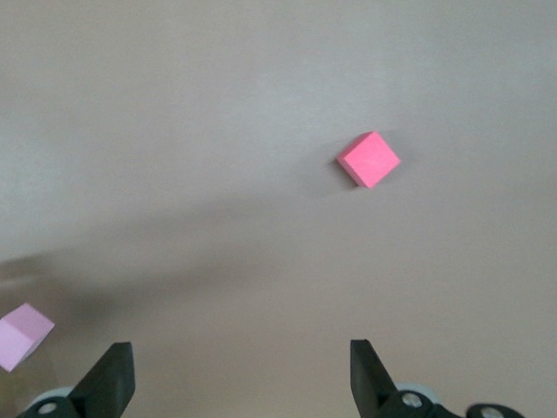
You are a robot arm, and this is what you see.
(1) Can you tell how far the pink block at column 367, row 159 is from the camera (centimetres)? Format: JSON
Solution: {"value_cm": 53.3}
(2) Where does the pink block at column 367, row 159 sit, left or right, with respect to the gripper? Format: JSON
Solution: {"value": "right"}
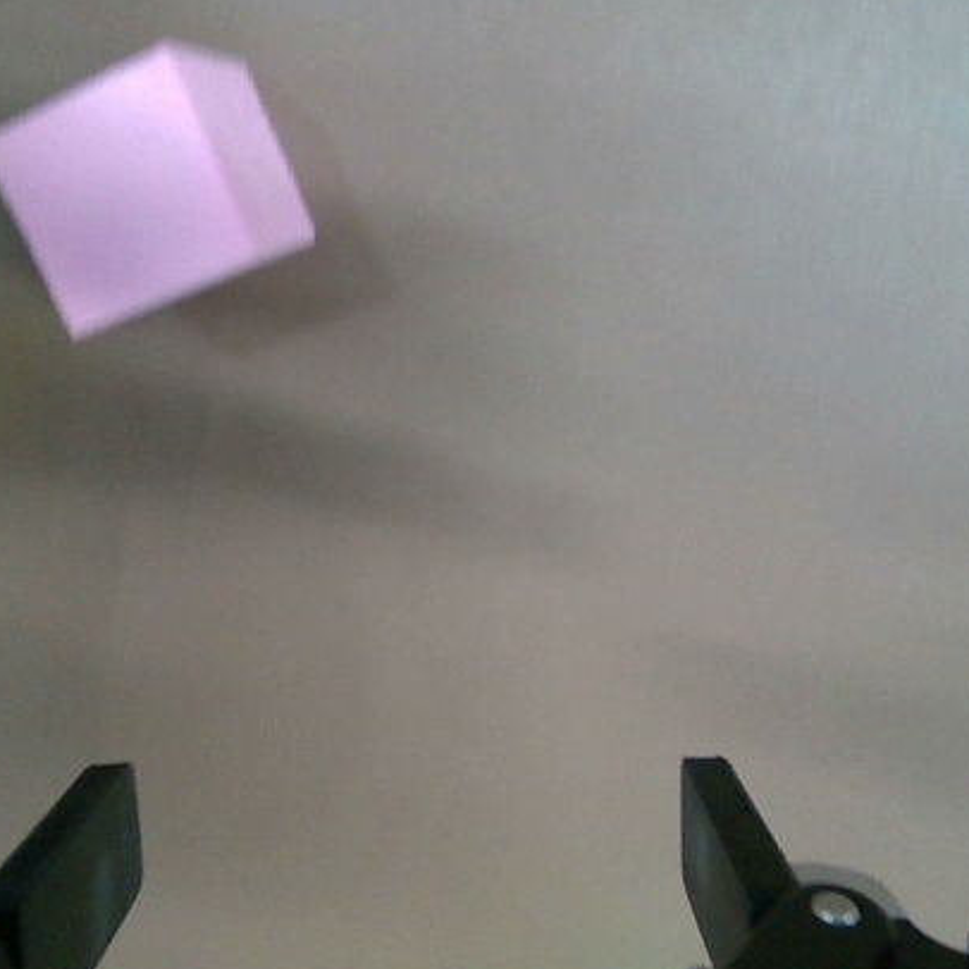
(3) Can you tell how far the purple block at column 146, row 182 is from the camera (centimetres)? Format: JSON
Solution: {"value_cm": 24.1}
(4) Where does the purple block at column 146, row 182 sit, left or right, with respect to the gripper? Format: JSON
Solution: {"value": "left"}
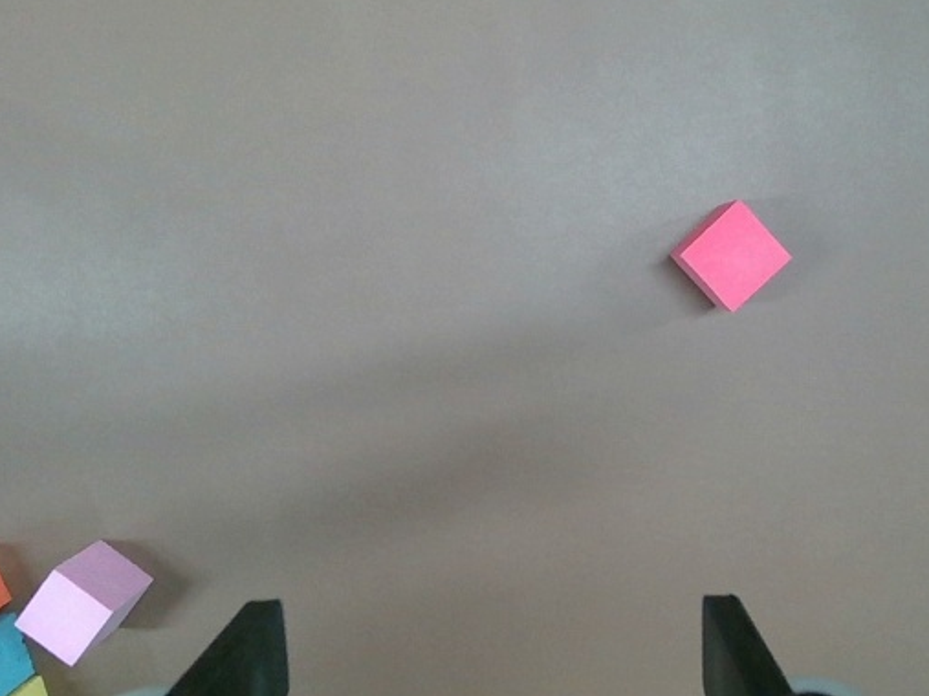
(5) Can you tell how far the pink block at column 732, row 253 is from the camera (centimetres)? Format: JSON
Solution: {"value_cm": 52.6}
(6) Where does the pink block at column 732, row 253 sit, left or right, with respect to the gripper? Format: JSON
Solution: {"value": "right"}
